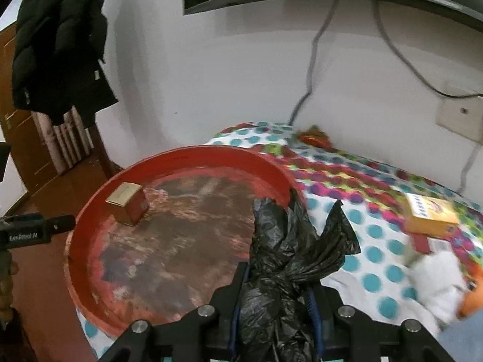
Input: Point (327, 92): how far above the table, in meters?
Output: 0.110 m.
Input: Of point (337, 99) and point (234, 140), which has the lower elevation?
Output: Point (234, 140).
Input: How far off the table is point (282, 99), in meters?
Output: 0.077 m.
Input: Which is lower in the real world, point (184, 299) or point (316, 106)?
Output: Point (184, 299).
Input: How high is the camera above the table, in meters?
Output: 0.207 m.
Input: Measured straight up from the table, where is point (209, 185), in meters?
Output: 0.000 m.
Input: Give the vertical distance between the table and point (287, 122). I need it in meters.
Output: 0.025 m.
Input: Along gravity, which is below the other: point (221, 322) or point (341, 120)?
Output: Point (341, 120).
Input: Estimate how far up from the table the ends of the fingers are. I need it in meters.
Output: 0.092 m.
